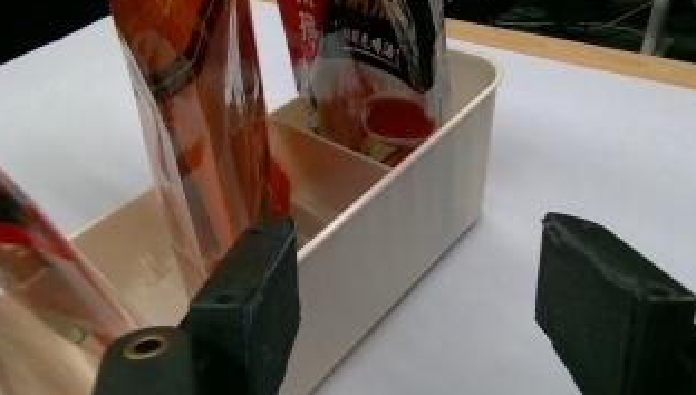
Question: Roughly how far is the surface at x=482, y=85 from the surface at x=30, y=159 in the actual scene?
Answer: 15.0 in

Question: depth from camera for the surface at x=137, y=300
Answer: 10.9 in

Question: If you measured from the camera, would the surface at x=578, y=210 or the surface at x=30, y=159 be closer?
Answer: The surface at x=578, y=210

Question: how far between the surface at x=395, y=94 and the surface at x=538, y=117
Answer: 6.9 in

